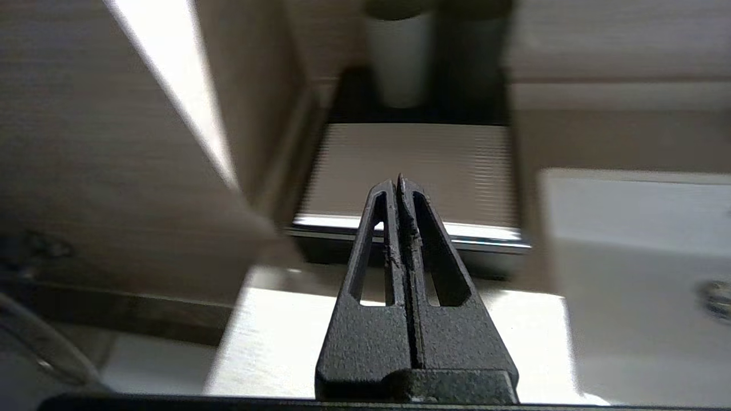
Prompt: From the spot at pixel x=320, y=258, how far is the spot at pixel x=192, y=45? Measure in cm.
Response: 23.0 centimeters

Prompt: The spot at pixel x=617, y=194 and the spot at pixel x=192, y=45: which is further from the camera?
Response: The spot at pixel x=617, y=194

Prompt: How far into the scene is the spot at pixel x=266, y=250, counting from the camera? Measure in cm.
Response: 43.0 centimeters

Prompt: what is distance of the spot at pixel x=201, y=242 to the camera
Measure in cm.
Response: 47.9 centimeters

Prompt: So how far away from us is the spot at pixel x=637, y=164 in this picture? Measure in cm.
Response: 43.4 centimeters

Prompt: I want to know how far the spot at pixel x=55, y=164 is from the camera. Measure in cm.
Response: 38.4 centimeters

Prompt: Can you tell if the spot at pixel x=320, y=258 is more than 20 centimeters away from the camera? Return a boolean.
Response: True

